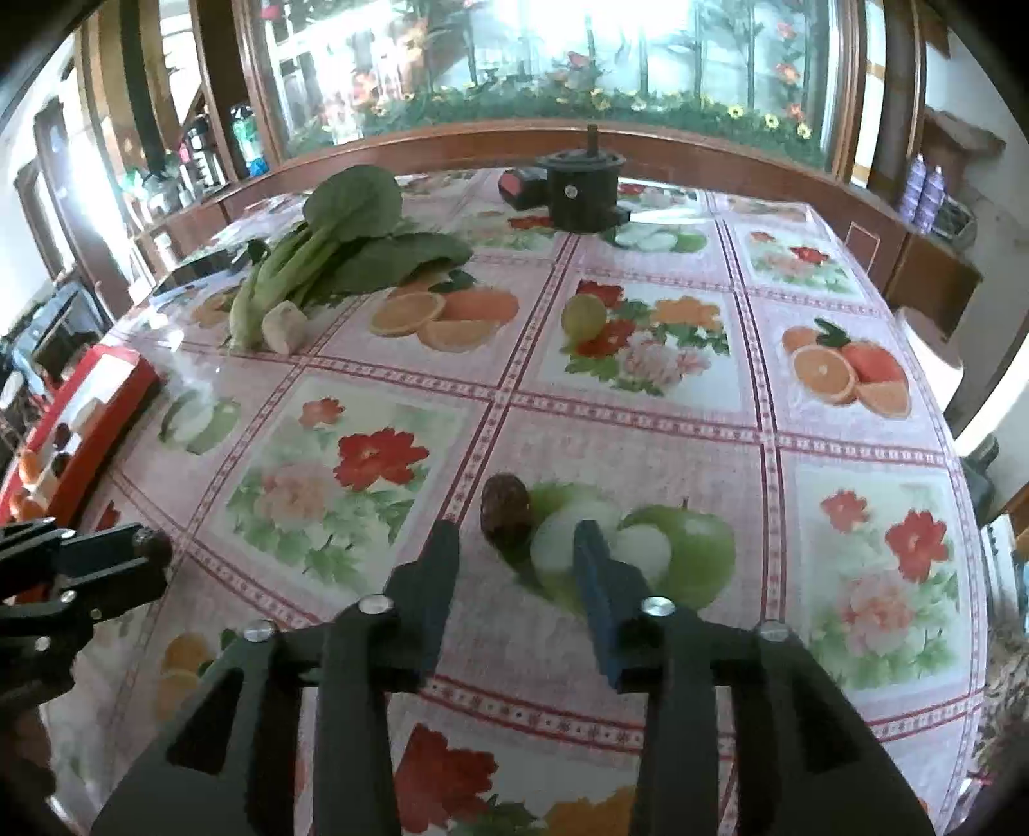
> Judging by depth from the camera, is the dark brown fruit at (x=505, y=517) closer or farther than the green round fruit at (x=584, y=314)?
closer
> From what you can see, is the dark brown fruit at (x=505, y=517) narrow enough to fit between fingers opened to 4 centimeters? Return a boolean.
true
> If the robot picked up the green round fruit at (x=584, y=314), which way would it have to carry it in the image to reach the dark brown fruit at (x=505, y=517), down or up?
down
